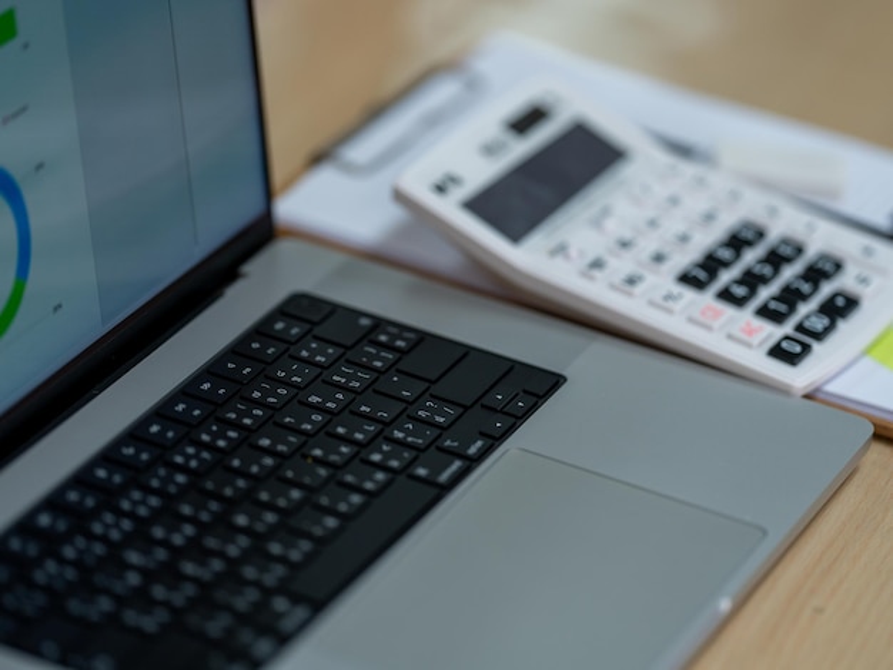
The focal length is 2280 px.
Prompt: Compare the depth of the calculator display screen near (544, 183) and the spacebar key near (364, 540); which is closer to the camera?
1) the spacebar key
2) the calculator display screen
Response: 1

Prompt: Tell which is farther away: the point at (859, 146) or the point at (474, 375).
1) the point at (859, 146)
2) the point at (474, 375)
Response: 1

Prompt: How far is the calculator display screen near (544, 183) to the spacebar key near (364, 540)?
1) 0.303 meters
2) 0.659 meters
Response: 1

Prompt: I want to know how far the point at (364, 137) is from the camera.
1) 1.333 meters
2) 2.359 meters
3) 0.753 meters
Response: 1

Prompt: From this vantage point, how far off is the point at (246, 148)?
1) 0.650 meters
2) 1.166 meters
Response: 2

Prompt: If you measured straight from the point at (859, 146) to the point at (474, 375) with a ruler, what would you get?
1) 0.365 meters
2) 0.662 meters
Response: 1

